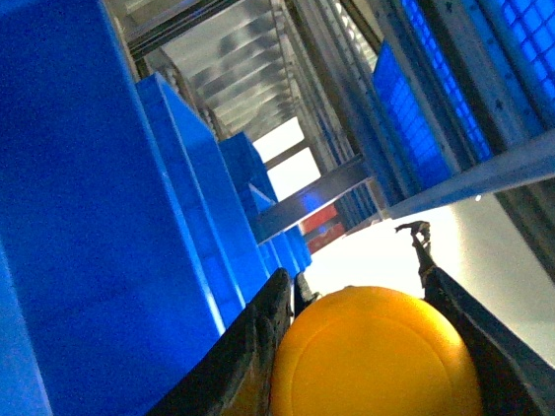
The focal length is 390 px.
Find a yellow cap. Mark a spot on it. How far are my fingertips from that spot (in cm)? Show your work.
Where the fingertips would meet: at (349, 280), depth ≈ 10.2 cm
Yellow cap: at (371, 357), depth ≈ 7.1 cm
Ahead = object depth − fingertip depth = 7.1 − 10.2 = -3.1 cm
Right of the fingertips ≈ 0.1 cm
Down from the fingertips ≈ 0.8 cm
Total distance = √(ahead² + right² + down²) = √((-3.1)² + 0.1² + 0.8²) = 3.2 cm
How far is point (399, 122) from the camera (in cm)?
69.6
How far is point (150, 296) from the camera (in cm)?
34.4
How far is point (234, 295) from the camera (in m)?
0.485
